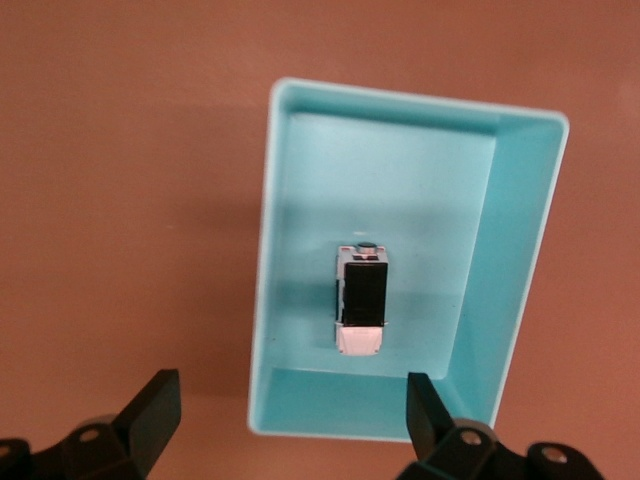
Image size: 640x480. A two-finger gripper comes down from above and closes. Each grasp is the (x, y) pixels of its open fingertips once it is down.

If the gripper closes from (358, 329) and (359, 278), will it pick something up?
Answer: No

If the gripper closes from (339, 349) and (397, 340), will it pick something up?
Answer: No

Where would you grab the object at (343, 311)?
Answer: [[329, 299], [389, 299]]

